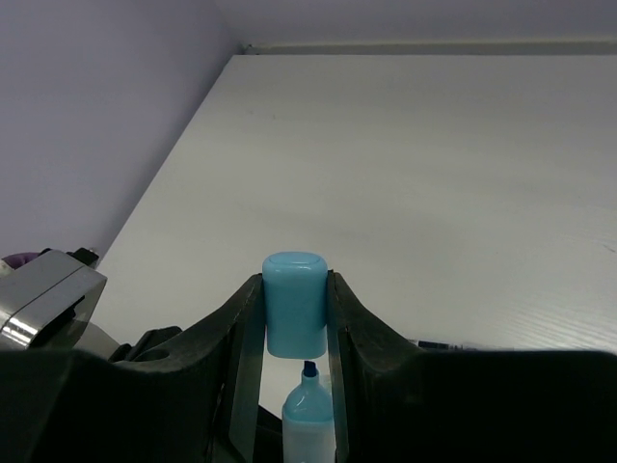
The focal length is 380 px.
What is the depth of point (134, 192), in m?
0.657
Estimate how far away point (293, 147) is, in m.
0.559
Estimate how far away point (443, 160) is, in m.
0.453
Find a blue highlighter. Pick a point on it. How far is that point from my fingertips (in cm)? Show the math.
Where the fingertips would meet: at (297, 283), depth ≈ 14.9 cm
Blue highlighter: at (294, 275), depth ≈ 13.0 cm
Forward = object depth - fingertip depth = 13.0 - 14.9 = -1.9 cm
Right of the fingertips ≈ 0.0 cm
Down from the fingertips ≈ -0.5 cm
Total distance = sqrt(forward^2 + right^2 + down^2) = sqrt((-1.9)^2 + 0.0^2 + (-0.5)^2) = 2.0 cm
